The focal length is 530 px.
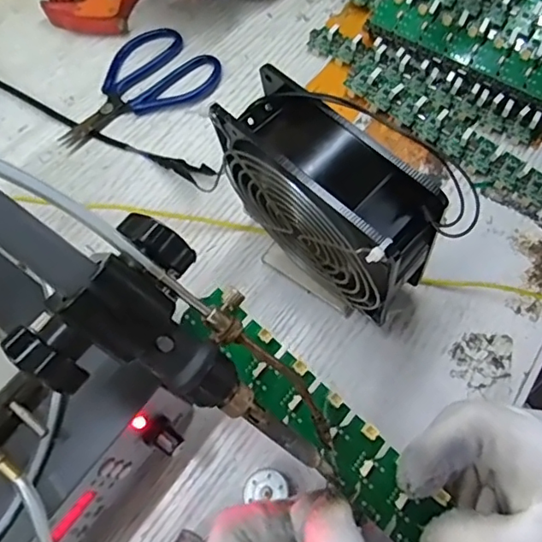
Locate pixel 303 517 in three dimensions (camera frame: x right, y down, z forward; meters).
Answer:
(0.016, 0.102, 0.241)

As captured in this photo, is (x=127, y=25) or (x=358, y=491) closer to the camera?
(x=358, y=491)

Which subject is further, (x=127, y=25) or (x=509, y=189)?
(x=127, y=25)

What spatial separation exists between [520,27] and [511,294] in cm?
20.1

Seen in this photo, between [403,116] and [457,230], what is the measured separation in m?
0.181

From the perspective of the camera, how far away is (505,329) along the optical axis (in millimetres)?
324

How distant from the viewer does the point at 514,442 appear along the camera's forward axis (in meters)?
0.232

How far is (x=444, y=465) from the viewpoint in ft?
0.777

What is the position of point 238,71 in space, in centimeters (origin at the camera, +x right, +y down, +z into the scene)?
(-2.6, -16.3, 42.3)

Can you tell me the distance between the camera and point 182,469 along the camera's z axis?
32.4 centimetres

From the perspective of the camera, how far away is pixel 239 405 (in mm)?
220

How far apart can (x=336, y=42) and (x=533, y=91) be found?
0.537 feet

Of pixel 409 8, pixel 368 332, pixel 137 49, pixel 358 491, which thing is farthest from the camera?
pixel 137 49

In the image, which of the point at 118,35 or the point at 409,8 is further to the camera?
the point at 118,35

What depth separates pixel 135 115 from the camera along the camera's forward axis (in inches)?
16.33

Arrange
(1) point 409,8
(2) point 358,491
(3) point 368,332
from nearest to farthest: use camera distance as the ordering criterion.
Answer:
(2) point 358,491 < (3) point 368,332 < (1) point 409,8

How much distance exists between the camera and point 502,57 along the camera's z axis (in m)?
0.357

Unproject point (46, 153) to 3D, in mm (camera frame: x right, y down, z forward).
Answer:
(-160, -88, 411)

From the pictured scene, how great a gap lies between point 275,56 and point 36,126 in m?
0.189

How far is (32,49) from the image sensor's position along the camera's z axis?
1.483 feet

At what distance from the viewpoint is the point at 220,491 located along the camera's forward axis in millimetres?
315

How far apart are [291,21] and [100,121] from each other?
17.7 centimetres

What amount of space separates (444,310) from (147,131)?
0.254m
